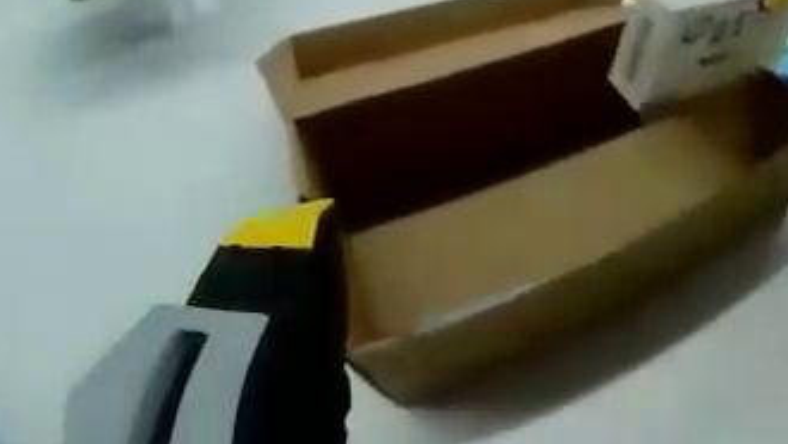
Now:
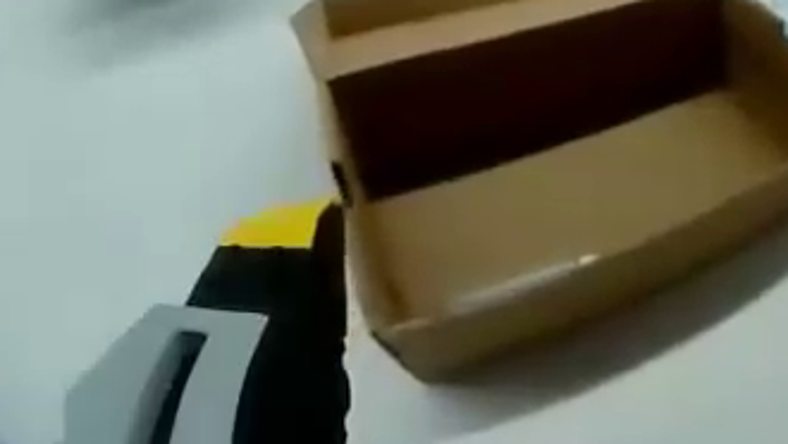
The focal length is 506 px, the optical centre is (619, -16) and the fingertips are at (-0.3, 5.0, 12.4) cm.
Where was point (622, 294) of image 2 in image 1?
[588, 312]
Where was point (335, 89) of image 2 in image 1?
[303, 128]
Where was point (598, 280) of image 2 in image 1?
[564, 298]
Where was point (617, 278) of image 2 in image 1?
[585, 294]
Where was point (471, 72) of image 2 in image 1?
[434, 107]
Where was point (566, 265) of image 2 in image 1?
[531, 285]
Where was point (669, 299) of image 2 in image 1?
[633, 318]
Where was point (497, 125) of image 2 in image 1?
[460, 156]
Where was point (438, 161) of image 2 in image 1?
[406, 193]
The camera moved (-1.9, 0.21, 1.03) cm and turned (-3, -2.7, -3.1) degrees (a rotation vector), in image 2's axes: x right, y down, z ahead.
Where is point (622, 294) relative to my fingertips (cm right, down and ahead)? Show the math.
Match in image 1: (588, 312)
Lens distortion: too large to triangulate
Estimated depth ≈ 22.2 cm
Right of the camera ≈ 0.1 cm
Down from the camera ≈ 15.8 cm
Offset = (right, down, depth) − fingertips = (0.1, 15.8, 22.2) − (-0.3, 5.0, 12.4) = (0.4, 10.8, 9.8) cm
Is that point where the fingertips would close? no
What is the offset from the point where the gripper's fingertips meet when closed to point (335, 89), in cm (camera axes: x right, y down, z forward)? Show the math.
Match in image 1: (303, 128)
Lens distortion: too large to triangulate
Estimated depth ≈ 24.8 cm
Right of the camera ≈ -16.0 cm
Down from the camera ≈ 5.9 cm
Offset = (right, down, depth) − fingertips = (-16.0, 5.9, 24.8) − (-0.3, 5.0, 12.4) = (-15.7, 0.9, 12.4) cm
Is that point where the fingertips would close? no
